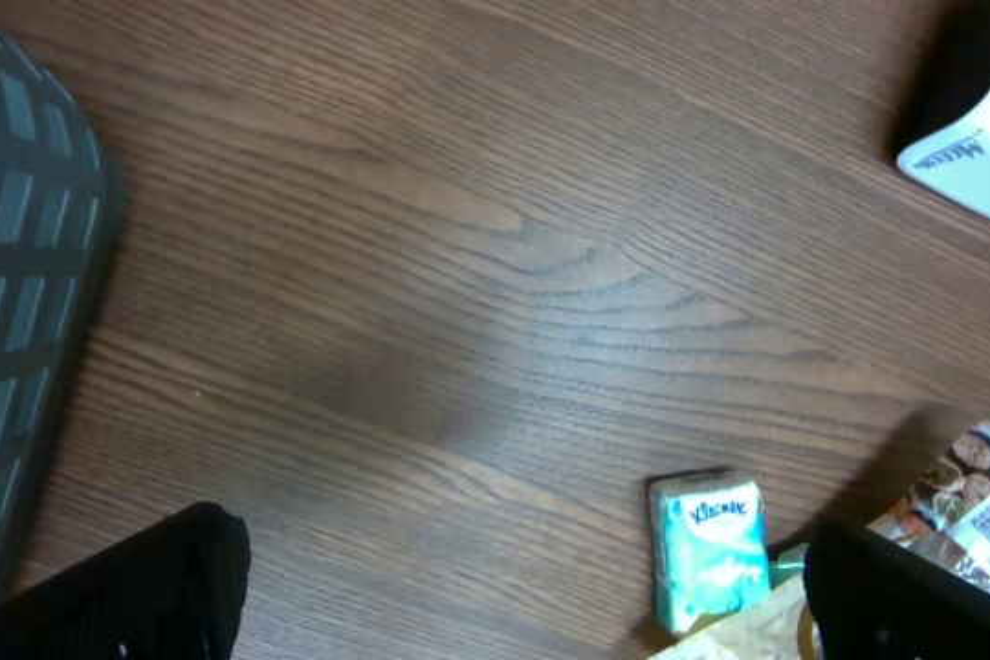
How far is the grey basket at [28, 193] from where the fingertips are (inches)? Leave out the unit. Answer: 7.6
